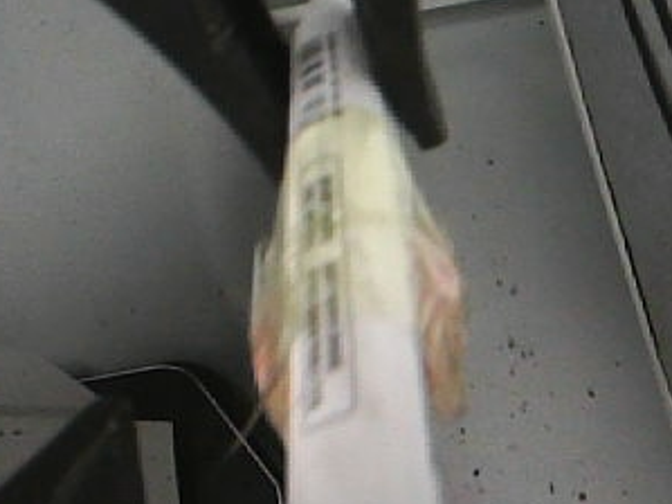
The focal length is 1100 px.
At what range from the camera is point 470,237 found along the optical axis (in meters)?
1.138

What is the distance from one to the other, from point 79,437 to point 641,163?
1.719 ft

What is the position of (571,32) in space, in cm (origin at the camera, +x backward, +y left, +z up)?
(-69.1, -15.1, 14.1)

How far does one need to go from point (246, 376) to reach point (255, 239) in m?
0.146

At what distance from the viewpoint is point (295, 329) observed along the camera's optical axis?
0.119 metres

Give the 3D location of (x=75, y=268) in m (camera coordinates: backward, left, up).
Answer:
(-1.170, 0.270, -0.016)

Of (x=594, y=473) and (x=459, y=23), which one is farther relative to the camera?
(x=459, y=23)

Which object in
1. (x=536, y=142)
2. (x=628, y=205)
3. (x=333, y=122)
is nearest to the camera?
(x=333, y=122)

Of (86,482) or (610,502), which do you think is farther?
(610,502)

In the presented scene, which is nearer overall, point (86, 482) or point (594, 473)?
point (86, 482)

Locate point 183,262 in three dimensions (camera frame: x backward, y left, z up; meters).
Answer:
(-1.165, 0.159, -0.010)

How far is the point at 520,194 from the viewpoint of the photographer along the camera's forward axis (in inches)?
45.02

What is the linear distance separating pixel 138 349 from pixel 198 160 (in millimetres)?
213

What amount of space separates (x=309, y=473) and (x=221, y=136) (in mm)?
1120

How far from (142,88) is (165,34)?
1.118 meters

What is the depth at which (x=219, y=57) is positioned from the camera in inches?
5.93

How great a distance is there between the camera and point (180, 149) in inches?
47.57

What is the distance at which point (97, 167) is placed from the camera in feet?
3.966

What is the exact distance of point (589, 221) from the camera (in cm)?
112.2

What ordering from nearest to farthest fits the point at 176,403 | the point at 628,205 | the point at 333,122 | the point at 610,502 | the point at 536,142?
the point at 333,122
the point at 628,205
the point at 176,403
the point at 610,502
the point at 536,142

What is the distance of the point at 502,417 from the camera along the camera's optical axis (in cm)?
107.4

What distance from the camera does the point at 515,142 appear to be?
45.74 inches

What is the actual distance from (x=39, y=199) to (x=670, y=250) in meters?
0.801
